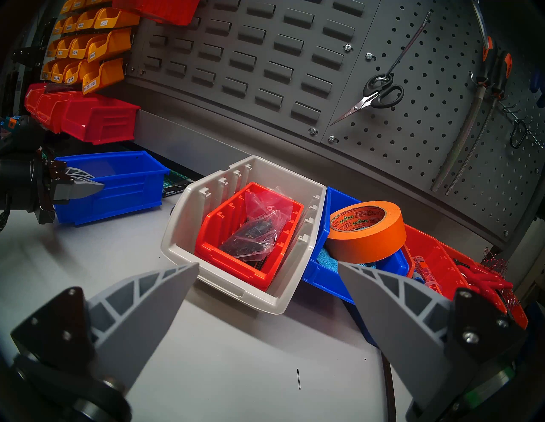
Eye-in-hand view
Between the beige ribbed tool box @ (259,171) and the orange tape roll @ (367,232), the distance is 223 mm.
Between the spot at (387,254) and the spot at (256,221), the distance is 184 mm.
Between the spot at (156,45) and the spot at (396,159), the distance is 554 mm.
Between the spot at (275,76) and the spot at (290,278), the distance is 346 mm.
